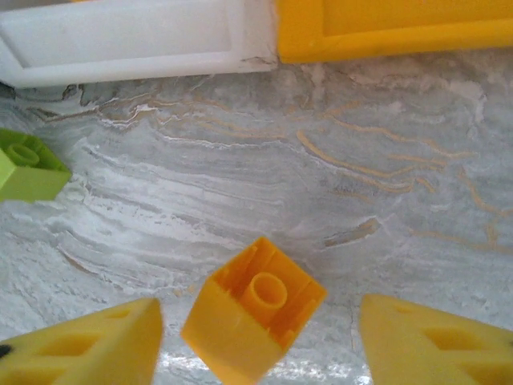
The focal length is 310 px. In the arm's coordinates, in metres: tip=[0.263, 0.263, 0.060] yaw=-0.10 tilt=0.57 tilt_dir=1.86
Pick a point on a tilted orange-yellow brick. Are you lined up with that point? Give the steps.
Tilted orange-yellow brick: at (255, 316)
Where the gripper would land: (261, 311)
Gap right in the picture: about -0.001 m
Gap up in the picture: about -0.001 m
Picture right, in the arm's axes = (cos(yaw), sin(yaw)) = (cos(-0.10), sin(-0.10)) = (0.995, -0.100)
Picture up, in the arm's axes = (-sin(yaw), cos(yaw)) = (0.100, 0.995)
Move = gap right * picture right + gap up * picture up = -0.001 * (0.995, -0.100) + (-0.001) * (0.100, 0.995) = (-0.001, -0.001) m
Target = tip + move = (0.263, 0.263) + (-0.001, -0.001) = (0.262, 0.262) m
Distance to move = sqrt((-0.001)^2 + (-0.001)^2) = 0.001 m
Lined up (within 0.02 m)? 0.001 < 0.02, so yes
